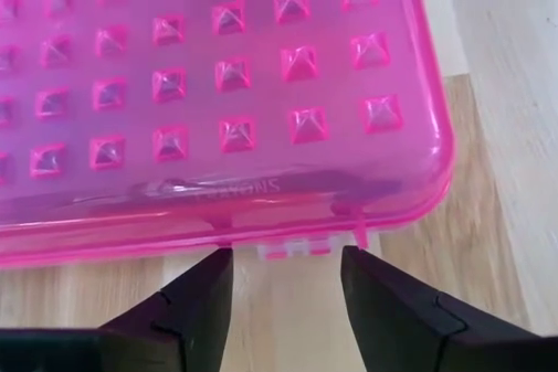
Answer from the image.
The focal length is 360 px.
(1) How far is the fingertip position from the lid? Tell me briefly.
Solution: Right now, the lid is 53 mm from the gripper tips.
